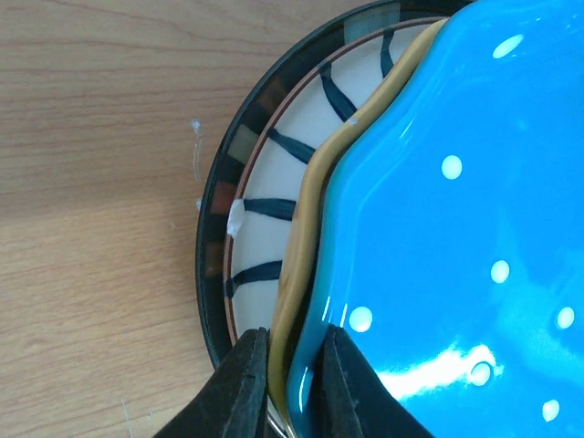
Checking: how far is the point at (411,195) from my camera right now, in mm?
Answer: Close to 99 mm.
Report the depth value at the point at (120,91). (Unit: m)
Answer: It's roughly 0.141 m from the lens.
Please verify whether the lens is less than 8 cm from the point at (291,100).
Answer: No.
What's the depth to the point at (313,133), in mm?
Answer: It's about 142 mm away.
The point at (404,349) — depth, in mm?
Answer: Around 103 mm.
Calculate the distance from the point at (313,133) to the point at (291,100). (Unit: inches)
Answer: They're about 0.6 in apart.
